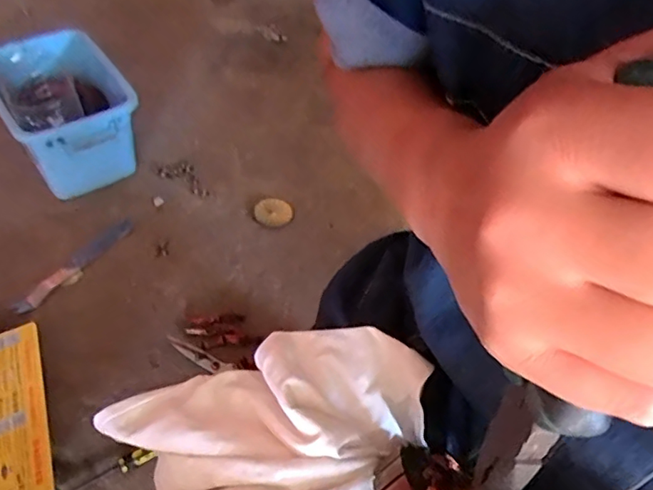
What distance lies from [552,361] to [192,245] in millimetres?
766

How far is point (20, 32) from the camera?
1.279 metres

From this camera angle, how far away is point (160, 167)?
94.1 centimetres

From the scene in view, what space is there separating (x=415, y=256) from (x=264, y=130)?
0.833 m

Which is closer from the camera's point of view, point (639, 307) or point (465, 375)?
point (639, 307)

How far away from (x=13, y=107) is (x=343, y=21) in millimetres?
637

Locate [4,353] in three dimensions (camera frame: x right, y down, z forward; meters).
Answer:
(-0.353, 0.119, 0.559)

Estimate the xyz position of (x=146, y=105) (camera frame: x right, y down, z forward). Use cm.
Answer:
(-35.0, -26.9, 102.1)

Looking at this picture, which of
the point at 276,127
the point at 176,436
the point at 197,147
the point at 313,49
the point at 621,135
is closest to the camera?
the point at 621,135

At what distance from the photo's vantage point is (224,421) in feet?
1.018

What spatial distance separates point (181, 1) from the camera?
4.380 ft

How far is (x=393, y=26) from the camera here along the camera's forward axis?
0.953 feet

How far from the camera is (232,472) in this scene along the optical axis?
0.285 m

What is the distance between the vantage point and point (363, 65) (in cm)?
31.2

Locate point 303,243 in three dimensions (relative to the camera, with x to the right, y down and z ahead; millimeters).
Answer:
(-40, -2, 904)

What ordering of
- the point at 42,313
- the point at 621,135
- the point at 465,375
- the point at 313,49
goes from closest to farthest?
the point at 621,135, the point at 465,375, the point at 42,313, the point at 313,49

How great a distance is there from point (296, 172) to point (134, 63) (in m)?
0.436

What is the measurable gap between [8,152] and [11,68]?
0.682 feet

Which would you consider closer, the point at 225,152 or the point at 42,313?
the point at 42,313

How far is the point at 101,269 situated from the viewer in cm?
79.0

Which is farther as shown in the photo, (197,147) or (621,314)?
(197,147)

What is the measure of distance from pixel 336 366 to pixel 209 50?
3.580 ft

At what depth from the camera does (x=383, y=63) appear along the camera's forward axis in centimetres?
30.6
